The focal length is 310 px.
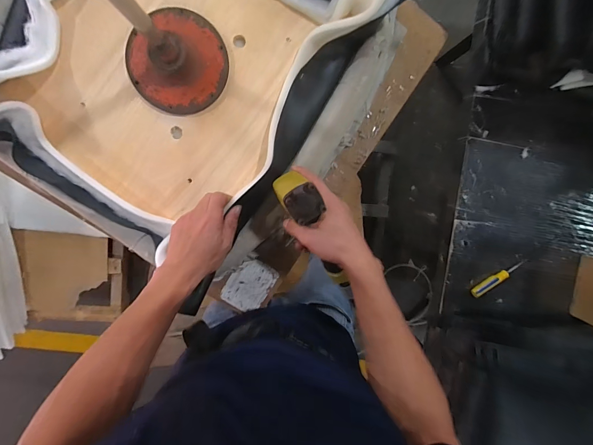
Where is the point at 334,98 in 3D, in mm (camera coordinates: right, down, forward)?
(62, -198, 494)

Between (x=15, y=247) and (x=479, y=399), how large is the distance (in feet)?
6.11

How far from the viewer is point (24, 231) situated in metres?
1.43

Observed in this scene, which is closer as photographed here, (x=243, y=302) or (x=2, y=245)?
(x=243, y=302)

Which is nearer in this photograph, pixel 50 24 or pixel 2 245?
pixel 50 24

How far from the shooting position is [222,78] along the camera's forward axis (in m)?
0.48

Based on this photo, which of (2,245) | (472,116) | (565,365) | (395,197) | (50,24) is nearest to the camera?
(50,24)

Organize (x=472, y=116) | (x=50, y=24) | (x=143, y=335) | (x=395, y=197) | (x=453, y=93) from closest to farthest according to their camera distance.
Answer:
1. (x=143, y=335)
2. (x=50, y=24)
3. (x=472, y=116)
4. (x=453, y=93)
5. (x=395, y=197)

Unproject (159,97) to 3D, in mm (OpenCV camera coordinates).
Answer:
(-204, -187, 475)

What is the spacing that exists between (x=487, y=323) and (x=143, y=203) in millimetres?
955

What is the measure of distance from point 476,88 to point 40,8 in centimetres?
94.3

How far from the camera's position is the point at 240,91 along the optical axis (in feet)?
1.60

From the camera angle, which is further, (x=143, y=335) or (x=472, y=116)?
(x=472, y=116)

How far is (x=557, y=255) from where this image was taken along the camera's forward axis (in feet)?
3.25

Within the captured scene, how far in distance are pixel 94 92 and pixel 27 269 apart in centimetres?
144.9

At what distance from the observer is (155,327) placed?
1.260ft

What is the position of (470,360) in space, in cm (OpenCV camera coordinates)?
(42.2, 33.4, 73.8)

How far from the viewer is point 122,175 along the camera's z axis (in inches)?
19.88

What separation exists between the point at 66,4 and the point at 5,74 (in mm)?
132

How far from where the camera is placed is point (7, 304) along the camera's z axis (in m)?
1.42

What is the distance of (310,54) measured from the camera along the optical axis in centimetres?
46.2

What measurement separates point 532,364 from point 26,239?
6.459 ft

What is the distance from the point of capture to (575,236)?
979mm
